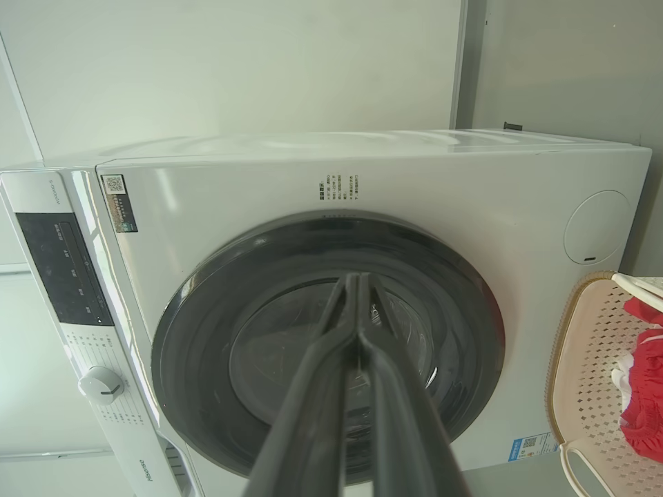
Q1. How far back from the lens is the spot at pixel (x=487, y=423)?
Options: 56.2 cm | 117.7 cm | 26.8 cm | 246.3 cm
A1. 56.2 cm

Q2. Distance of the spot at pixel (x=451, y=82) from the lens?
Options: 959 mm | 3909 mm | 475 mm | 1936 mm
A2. 959 mm

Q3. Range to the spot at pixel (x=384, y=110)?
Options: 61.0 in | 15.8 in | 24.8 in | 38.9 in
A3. 38.9 in

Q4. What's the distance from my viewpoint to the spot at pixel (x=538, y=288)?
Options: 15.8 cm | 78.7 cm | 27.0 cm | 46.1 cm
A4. 46.1 cm

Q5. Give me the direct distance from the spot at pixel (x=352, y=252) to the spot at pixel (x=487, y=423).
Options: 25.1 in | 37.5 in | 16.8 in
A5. 16.8 in

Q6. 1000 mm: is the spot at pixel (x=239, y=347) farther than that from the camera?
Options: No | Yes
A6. No

